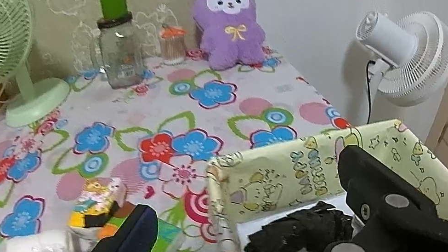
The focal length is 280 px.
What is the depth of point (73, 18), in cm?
50.4
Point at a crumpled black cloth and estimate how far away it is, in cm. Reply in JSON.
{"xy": [297, 234], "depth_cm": 22.8}
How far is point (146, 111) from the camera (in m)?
0.445
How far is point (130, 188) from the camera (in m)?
0.315
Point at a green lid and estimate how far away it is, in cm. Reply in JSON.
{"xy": [114, 5], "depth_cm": 42.9}
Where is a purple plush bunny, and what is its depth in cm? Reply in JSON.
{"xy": [230, 22], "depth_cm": 53.8}
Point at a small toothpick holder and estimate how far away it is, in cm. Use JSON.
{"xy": [174, 45], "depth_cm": 56.5}
